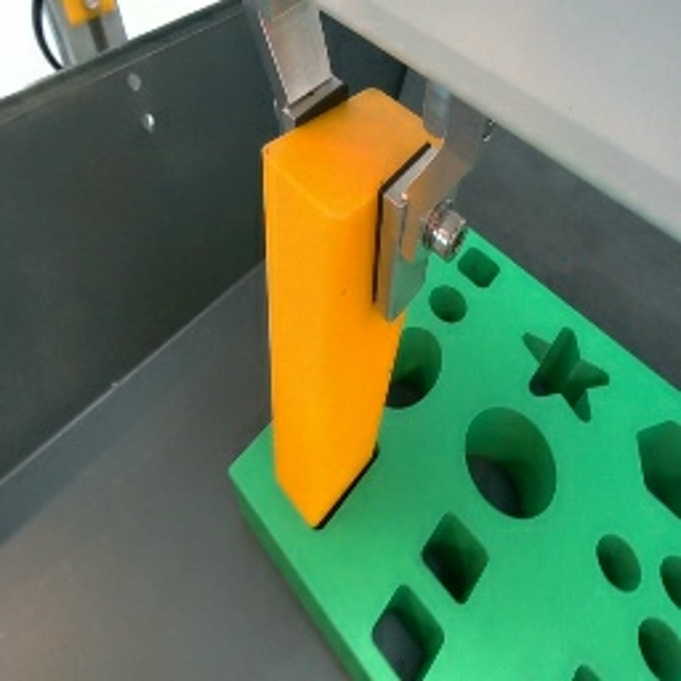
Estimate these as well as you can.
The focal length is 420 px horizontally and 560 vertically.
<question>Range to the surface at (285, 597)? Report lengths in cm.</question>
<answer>24.6 cm</answer>
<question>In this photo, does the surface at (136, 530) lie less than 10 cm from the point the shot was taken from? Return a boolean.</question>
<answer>false</answer>
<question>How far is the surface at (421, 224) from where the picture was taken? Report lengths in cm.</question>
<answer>11.2 cm</answer>
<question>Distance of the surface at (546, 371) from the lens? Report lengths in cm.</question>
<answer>29.9 cm</answer>
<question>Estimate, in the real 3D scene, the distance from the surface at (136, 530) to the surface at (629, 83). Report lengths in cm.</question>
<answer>28.6 cm</answer>
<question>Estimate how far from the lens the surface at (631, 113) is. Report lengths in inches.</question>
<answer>2.5 in</answer>
